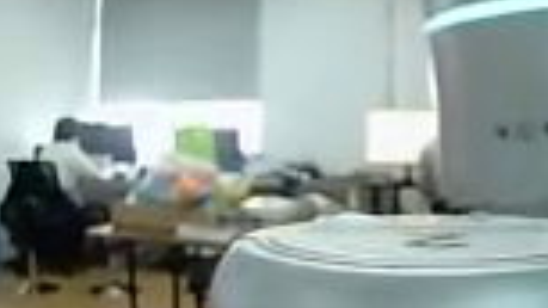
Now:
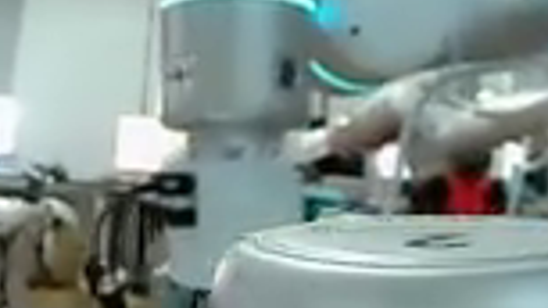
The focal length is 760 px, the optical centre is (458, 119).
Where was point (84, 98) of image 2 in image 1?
[330, 96]
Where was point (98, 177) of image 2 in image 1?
[350, 171]
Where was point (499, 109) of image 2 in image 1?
out of view
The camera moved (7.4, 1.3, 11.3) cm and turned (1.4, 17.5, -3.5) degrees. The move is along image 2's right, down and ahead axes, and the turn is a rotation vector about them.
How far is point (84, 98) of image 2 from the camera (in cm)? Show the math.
Same point in image 1: (330, 96)
Lens distortion: too large to triangulate
Estimated depth ≈ 461.1 cm
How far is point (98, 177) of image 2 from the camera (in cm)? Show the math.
Same point in image 1: (350, 171)
Lens distortion: too large to triangulate
Estimated depth ≈ 460.2 cm
